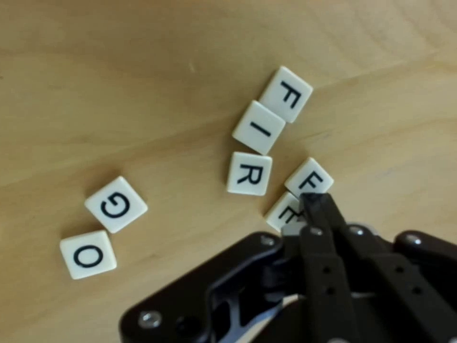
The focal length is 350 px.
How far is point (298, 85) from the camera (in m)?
0.154
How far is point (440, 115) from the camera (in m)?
0.185
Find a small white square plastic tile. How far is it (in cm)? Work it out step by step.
Location: (86, 249)
Endpoints: (82, 234), (94, 275)
Apparent span = √((94 − 82)² + (275 − 234)²) = 43 px
Physical span ≈ 1.9 cm
Depth = focal length × physical span / apparent span = 350 × 1.9 / 43 = 15.5 cm
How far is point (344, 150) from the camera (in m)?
0.175
